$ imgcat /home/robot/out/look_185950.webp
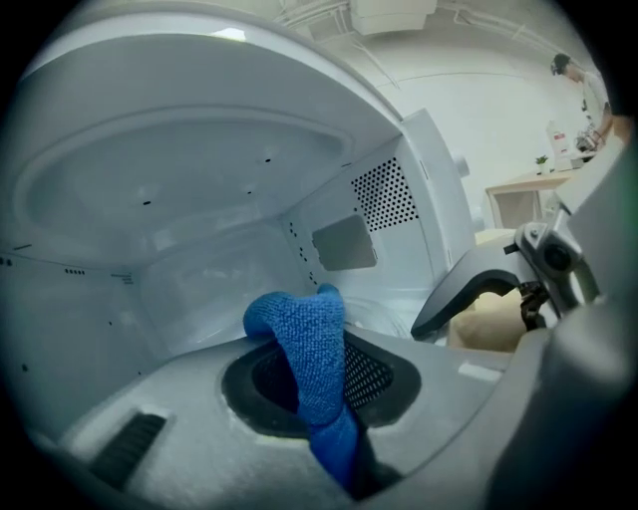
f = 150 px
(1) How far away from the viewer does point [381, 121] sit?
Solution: approximately 3.6 inches
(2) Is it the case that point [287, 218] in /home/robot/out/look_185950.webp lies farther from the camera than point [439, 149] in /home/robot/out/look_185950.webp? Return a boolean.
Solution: true
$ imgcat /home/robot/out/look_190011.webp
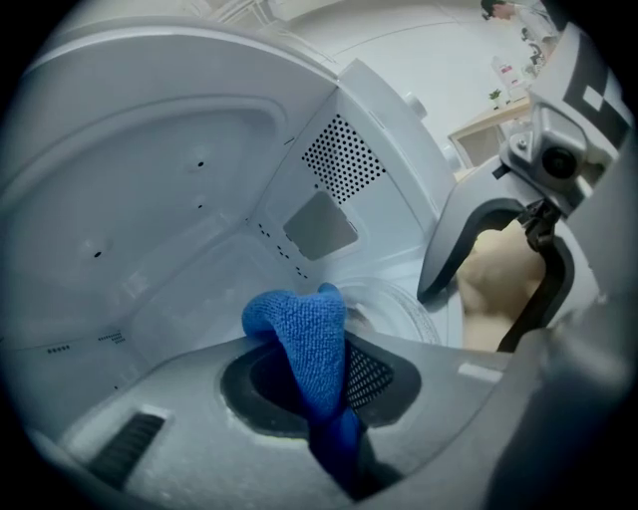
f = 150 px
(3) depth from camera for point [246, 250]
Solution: approximately 10.7 inches
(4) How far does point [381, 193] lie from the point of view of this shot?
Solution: approximately 5.1 inches
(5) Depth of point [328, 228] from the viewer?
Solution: approximately 7.4 inches
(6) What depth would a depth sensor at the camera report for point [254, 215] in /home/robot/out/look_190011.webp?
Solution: approximately 9.8 inches
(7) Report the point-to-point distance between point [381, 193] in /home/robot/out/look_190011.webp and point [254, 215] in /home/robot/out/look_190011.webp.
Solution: approximately 8.3 inches
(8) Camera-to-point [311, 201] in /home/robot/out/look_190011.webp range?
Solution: approximately 6.9 inches
